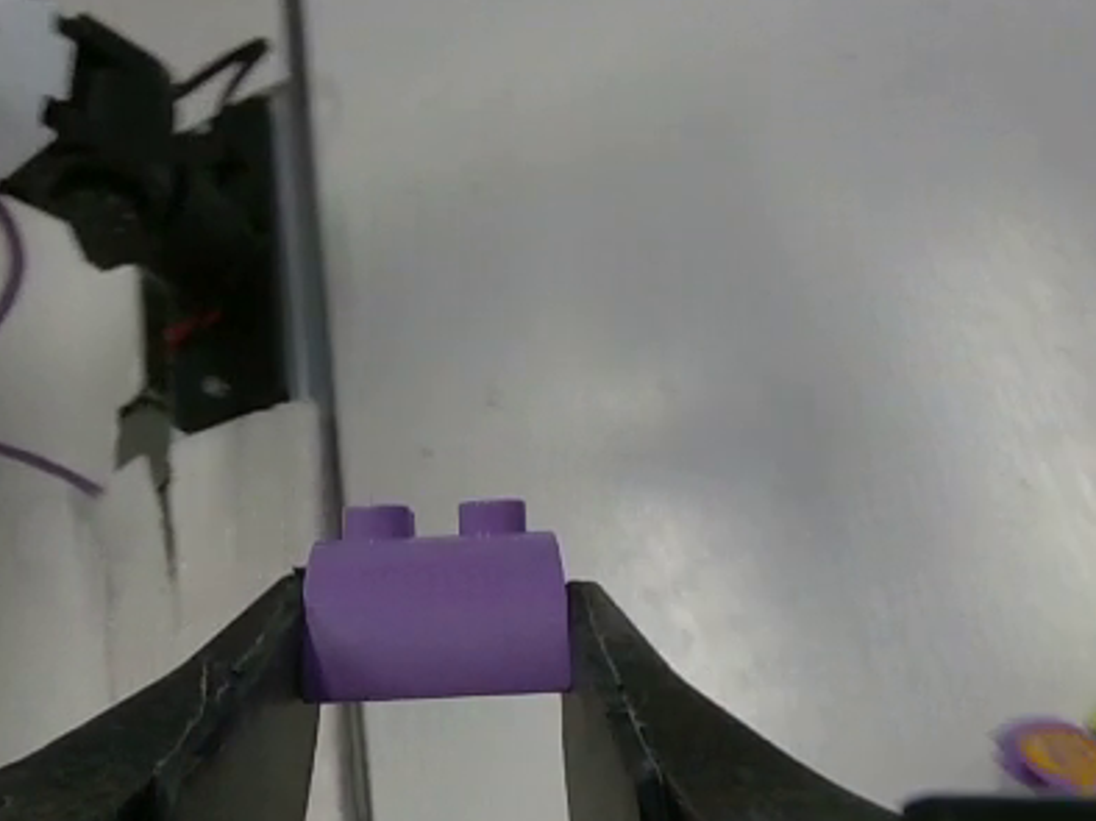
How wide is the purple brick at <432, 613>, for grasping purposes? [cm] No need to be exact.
2 cm
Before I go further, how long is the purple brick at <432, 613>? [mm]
31 mm
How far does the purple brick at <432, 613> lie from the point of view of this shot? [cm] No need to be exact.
13 cm
